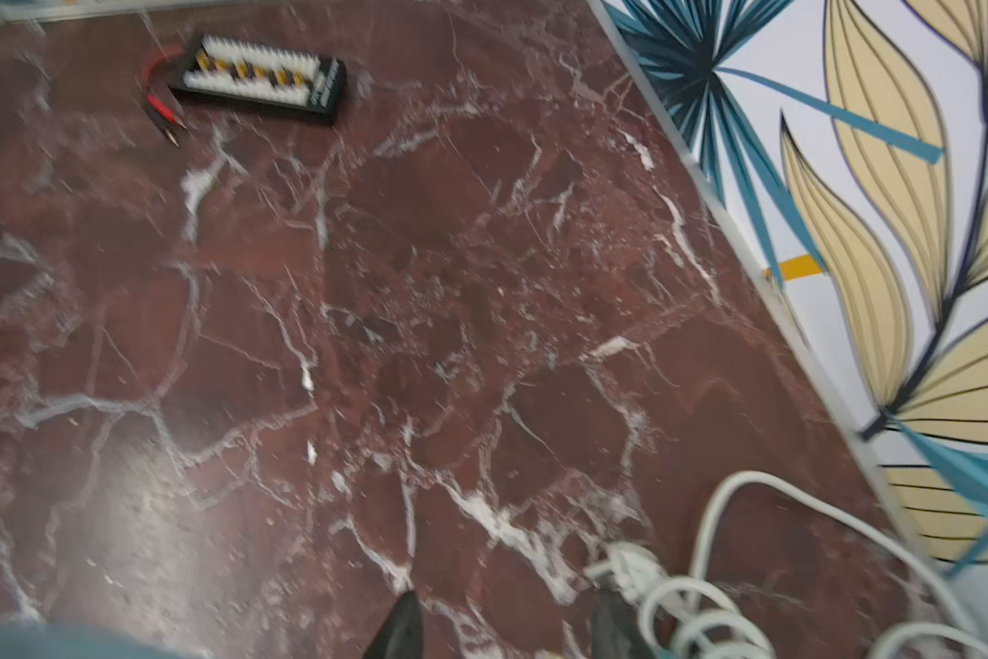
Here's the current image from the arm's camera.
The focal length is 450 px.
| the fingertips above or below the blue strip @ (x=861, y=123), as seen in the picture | below |
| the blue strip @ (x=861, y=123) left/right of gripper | right |
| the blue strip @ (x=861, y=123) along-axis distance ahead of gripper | 32 cm |
